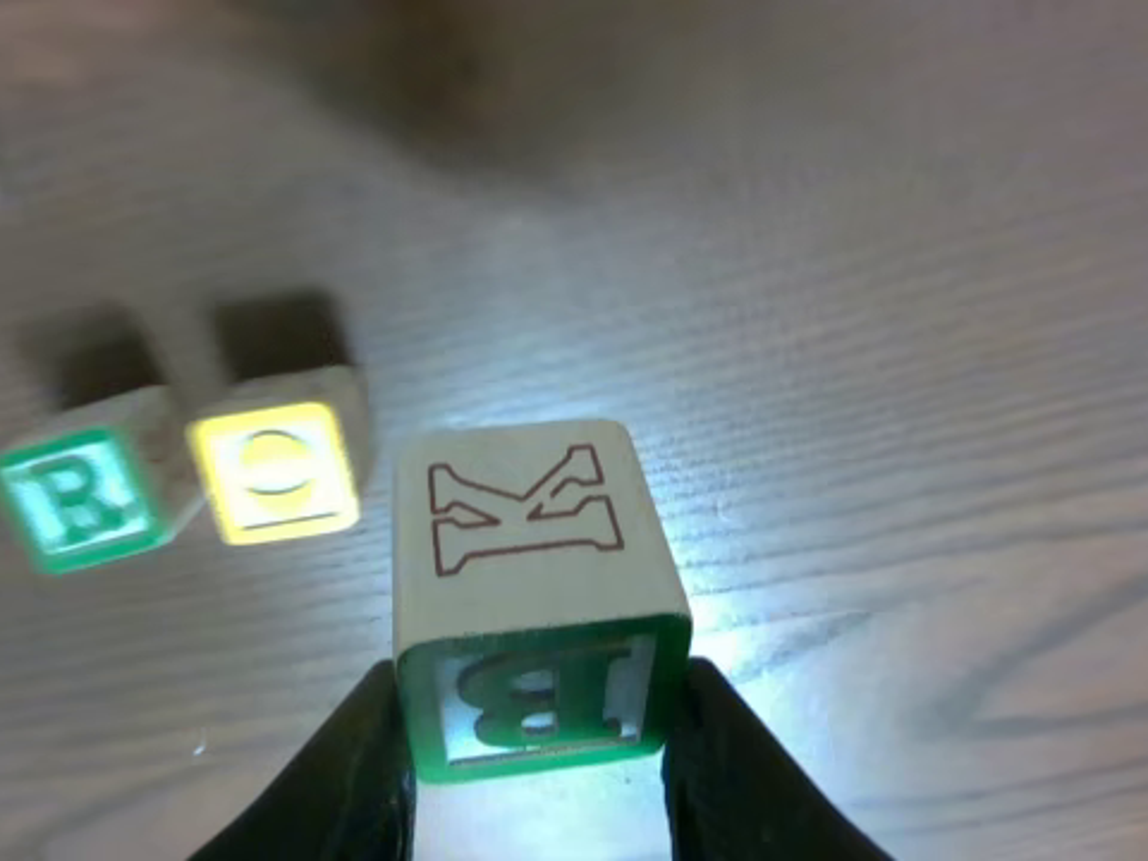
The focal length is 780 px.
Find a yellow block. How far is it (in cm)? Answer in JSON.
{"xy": [273, 462], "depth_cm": 16.6}
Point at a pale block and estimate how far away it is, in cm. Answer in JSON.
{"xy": [539, 599], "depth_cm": 8.0}
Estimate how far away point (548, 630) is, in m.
0.078
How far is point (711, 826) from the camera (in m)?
0.062
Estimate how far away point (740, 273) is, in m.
0.186
